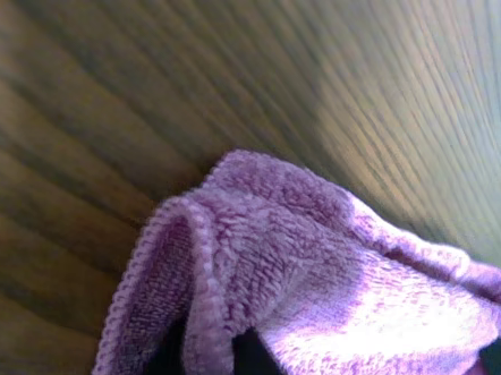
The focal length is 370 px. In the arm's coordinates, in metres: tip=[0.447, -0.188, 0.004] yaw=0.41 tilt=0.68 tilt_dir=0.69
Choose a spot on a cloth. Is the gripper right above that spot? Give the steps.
Cloth: pixel (269, 255)
Spot straight below the gripper: (176, 314)
Error right in the picture: about 0.017 m
Error up in the picture: about 0.020 m
Picture right, in the arm's axes = (cos(yaw), sin(yaw)) = (cos(0.41), sin(0.41)) = (0.917, 0.399)
Picture up, in the arm's axes = (-sin(yaw), cos(yaw)) = (-0.399, 0.917)
Move = error right * picture right + error up * picture up = 0.017 * (0.917, 0.399) + 0.020 * (-0.399, 0.917) = (0.008, 0.025) m
New position = tip + move = (0.447, -0.188) + (0.008, 0.025) = (0.455, -0.163) m
Distance to move = sqrt(0.008^2 + 0.025^2) = 0.026 m
Lined up (within 0.02 m)? 0.026 >= 0.02, so no
